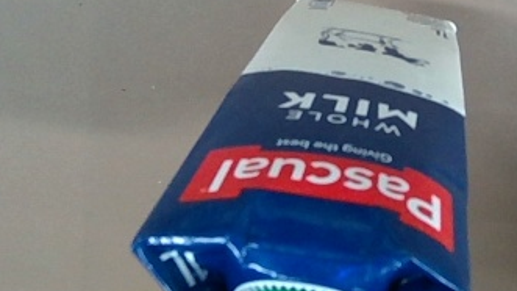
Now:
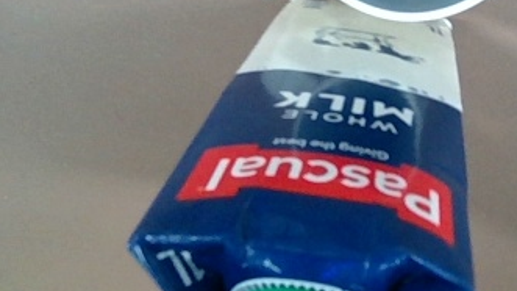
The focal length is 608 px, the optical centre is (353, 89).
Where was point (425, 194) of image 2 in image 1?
moved
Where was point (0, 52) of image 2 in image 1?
hidden
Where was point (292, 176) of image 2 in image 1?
moved
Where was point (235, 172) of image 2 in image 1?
moved
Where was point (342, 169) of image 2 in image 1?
moved
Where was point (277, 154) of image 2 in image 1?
moved
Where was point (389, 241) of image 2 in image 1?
on the gripper
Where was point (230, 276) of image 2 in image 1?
on the gripper
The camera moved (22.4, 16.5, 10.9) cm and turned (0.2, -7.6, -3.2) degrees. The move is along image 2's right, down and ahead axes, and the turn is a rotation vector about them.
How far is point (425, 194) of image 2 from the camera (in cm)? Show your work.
Match in image 1: it moved, so can't triangulate
Depth: about 13.0 cm
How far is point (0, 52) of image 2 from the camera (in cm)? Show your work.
Match in image 1: hidden, so can't triangulate
Depth: about 32.9 cm
